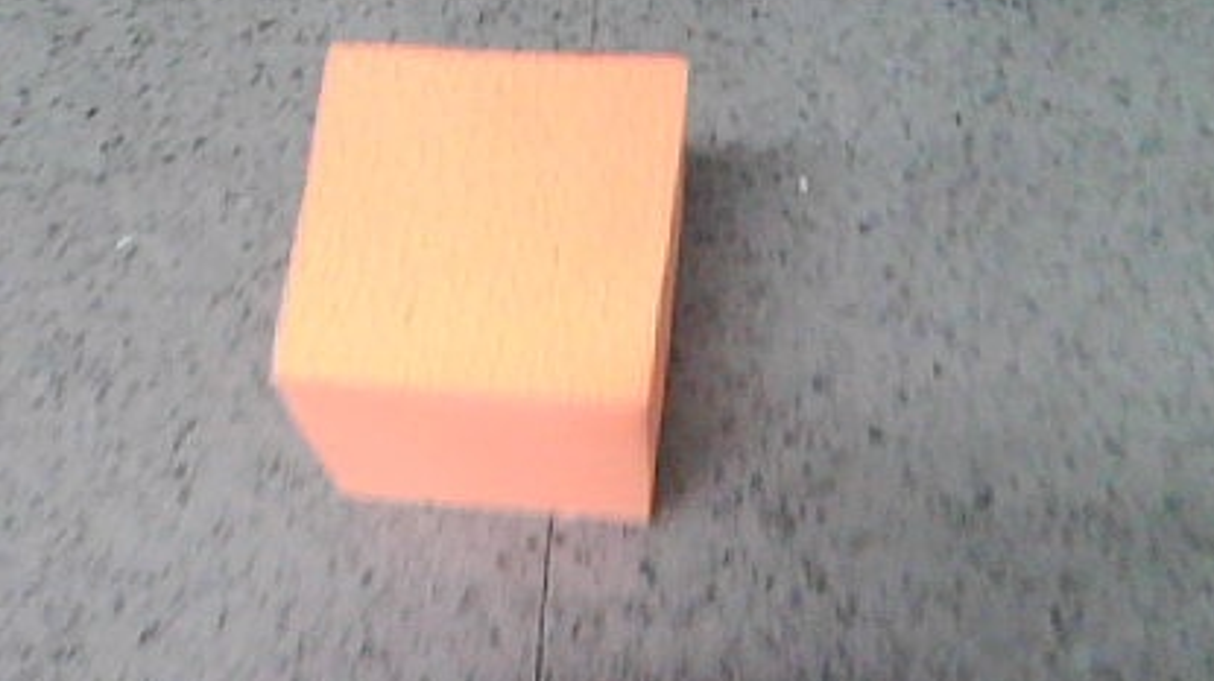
the orange cube at x=489, y=276 - width = 61mm
the orange cube at x=489, y=276 depth estimate = 227mm
